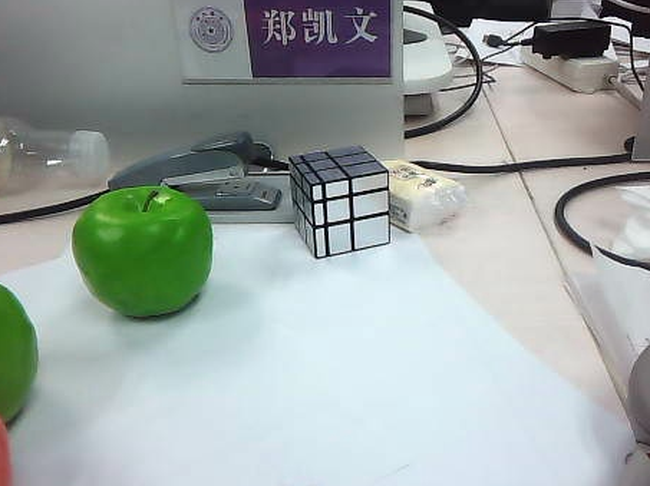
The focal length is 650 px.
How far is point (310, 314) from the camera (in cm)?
40.2
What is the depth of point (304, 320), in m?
0.397
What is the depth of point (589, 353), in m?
0.361
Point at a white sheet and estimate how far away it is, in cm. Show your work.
Location: (323, 389)
Edges: (27, 409), (601, 409)
Size in the image = 601 − 27 = 574 px
Physical size ≈ 29.0 cm
Distance from the camera = focal length × physical size / size in the image = 650 × 29.0 / 574 = 32.8 cm
